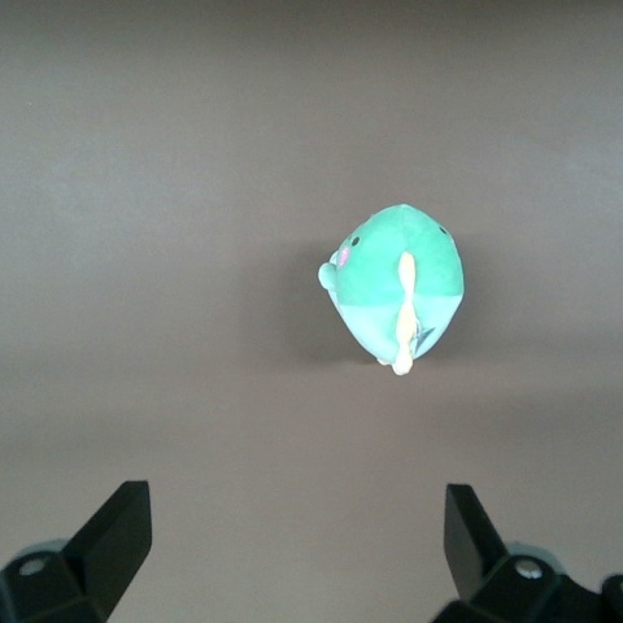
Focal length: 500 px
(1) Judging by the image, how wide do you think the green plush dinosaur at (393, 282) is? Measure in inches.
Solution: Roughly 4.1 in.
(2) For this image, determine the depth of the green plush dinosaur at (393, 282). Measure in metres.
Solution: Roughly 0.369 m.
